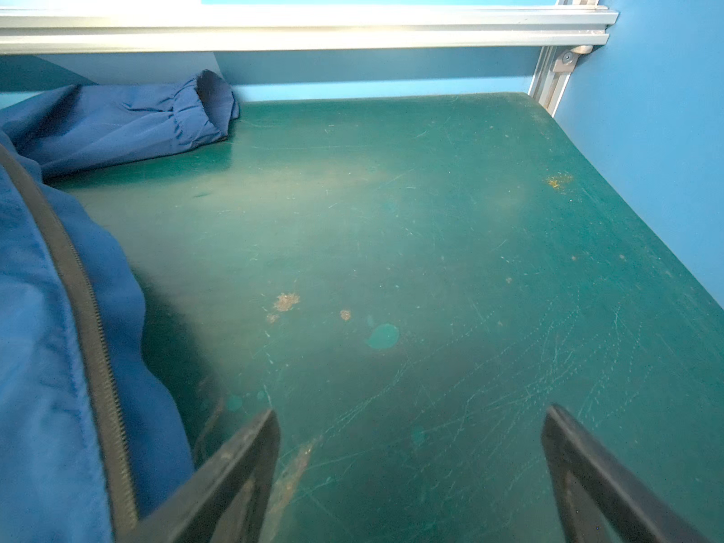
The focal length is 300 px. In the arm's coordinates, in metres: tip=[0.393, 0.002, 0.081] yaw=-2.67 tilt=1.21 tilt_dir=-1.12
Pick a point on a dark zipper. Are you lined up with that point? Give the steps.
Dark zipper: at (64, 255)
Where the gripper would land if lowered vertically: (393, 467)
Offset right in the image ≈ -0.149 m
Offset up in the image ≈ 0.065 m
Image right, in the arm's axes = (cos(yaw), sin(yaw)) = (cos(-2.67), sin(-2.67)) = (-0.891, -0.454)
Image up, in the arm's axes = (-sin(yaw), cos(yaw)) = (0.454, -0.891)
Move = offset right × image right + offset up × image up = -0.149 × (-0.891, -0.454) + 0.065 × (0.454, -0.891) = (0.162, 0.010) m
Goal = tip + move = (0.393, 0.002) + (0.162, 0.010) = (0.555, 0.012) m
Distance to move = √(0.162² + 0.010²) = 0.162 m
Lined up (within 0.02 m)? 0.162 ≥ 0.02, so no
